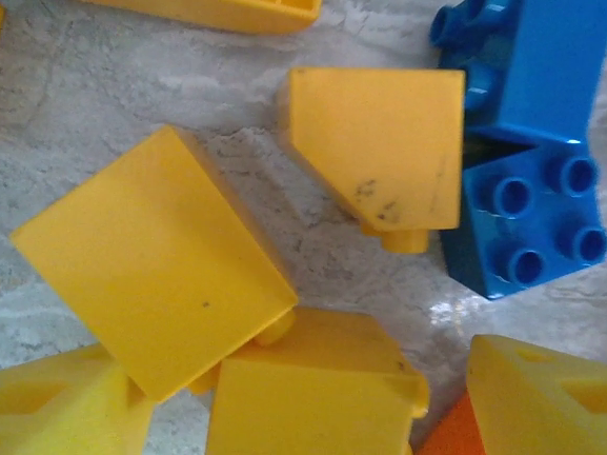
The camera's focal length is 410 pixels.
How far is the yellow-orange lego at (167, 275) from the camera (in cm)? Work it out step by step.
True size ≈ 3.7 cm
Opposite edges: (94, 176), (225, 355)
Size in the image = sqrt((225 - 94)^2 + (355 - 176)^2) = 222 px
Depth = focal length * true size / size in the image = 410 * 3.7 / 222 = 6.8 cm
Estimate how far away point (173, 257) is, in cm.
6.9
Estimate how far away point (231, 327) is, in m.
0.072
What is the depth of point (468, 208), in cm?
9.2
